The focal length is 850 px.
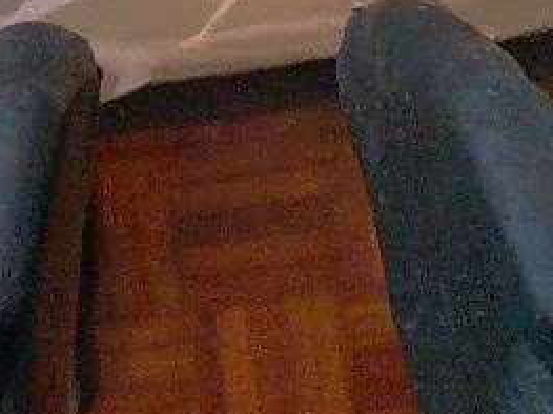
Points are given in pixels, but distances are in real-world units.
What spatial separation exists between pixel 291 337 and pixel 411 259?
74.9cm

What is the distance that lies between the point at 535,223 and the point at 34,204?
0.120 ft

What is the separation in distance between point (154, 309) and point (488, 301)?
2.463 ft

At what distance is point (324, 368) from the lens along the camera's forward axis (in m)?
0.83

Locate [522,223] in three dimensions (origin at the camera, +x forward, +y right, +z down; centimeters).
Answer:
(6.1, 1.7, 0.1)

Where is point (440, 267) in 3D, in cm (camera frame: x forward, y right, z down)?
(7.1, 1.3, 0.5)

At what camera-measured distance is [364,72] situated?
8.9 cm

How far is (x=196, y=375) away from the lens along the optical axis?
2.665 ft

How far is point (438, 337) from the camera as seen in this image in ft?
0.24

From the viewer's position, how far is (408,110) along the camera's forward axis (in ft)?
0.25

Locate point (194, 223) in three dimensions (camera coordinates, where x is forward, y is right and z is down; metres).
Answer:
(0.787, -0.078, 0.015)

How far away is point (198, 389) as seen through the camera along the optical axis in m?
0.81

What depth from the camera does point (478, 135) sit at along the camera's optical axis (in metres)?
0.07

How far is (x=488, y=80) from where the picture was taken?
2.87 inches

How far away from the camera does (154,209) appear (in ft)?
2.56
